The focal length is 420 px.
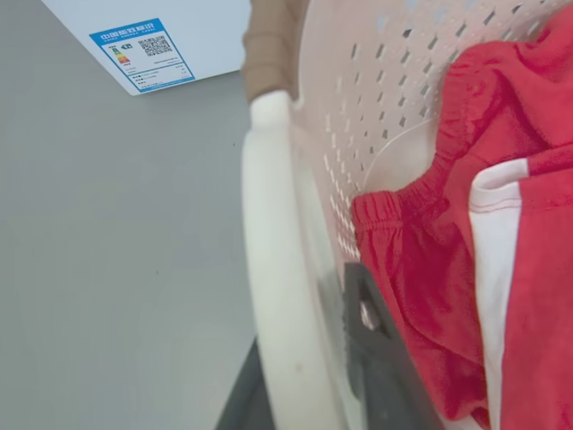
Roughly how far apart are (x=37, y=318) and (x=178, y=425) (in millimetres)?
185

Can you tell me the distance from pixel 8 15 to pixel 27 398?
0.44m

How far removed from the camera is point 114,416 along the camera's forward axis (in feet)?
1.39

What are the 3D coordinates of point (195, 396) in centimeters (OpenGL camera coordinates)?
(-8.9, -17.8, -41.8)

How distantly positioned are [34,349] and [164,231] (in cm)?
17.7

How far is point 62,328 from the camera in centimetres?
44.9

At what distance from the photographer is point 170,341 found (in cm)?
43.1

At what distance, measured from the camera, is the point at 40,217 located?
476mm

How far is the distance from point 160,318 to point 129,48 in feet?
0.85

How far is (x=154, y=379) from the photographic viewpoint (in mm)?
426

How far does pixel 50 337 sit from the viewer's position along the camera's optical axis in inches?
17.66

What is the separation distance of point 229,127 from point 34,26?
0.28 m

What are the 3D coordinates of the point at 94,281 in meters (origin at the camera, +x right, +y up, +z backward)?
(-0.199, -0.069, -0.454)

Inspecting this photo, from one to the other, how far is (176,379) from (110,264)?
0.14 meters

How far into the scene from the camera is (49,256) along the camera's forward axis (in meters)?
0.47

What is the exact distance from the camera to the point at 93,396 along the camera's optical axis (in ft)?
1.41

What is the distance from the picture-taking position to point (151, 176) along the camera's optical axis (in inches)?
18.40

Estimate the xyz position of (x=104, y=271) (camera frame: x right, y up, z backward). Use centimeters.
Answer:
(-18.8, -6.0, -45.5)
